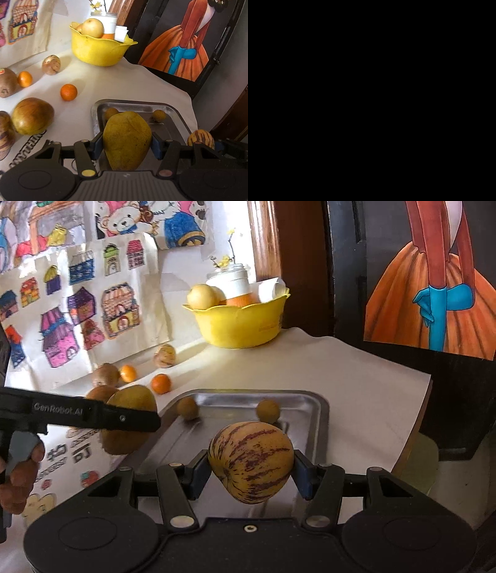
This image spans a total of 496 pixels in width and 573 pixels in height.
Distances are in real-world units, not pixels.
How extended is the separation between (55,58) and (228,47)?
5.272 ft

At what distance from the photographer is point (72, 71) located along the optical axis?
316 millimetres

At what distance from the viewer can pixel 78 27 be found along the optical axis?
0.322m

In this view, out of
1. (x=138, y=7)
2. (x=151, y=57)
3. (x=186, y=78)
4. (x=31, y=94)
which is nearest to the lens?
(x=31, y=94)

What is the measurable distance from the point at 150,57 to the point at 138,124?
0.717m

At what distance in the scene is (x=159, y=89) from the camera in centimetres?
41.3

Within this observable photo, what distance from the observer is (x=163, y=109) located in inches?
11.99

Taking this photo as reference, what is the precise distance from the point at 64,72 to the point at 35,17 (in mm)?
165

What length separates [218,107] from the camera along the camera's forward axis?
3.192 feet

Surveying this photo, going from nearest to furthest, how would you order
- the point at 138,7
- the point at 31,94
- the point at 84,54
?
the point at 31,94 → the point at 84,54 → the point at 138,7

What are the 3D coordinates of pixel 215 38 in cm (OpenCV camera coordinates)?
(70.5, -49.2, 75.7)

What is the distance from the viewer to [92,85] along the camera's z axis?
0.301 metres

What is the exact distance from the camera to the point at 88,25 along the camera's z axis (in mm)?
261

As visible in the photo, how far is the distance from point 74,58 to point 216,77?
1.389m

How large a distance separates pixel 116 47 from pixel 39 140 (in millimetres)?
276

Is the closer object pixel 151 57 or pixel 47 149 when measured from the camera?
pixel 47 149

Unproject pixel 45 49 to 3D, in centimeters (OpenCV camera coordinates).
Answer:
(-22.3, -14.5, 30.6)

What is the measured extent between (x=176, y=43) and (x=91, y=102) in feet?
2.362

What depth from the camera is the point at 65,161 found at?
0.148 metres

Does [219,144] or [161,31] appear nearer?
[219,144]

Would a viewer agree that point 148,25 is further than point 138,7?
Yes

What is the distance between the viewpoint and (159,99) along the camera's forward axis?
1.182ft

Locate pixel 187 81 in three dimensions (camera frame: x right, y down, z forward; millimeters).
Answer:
(534, -161, 999)
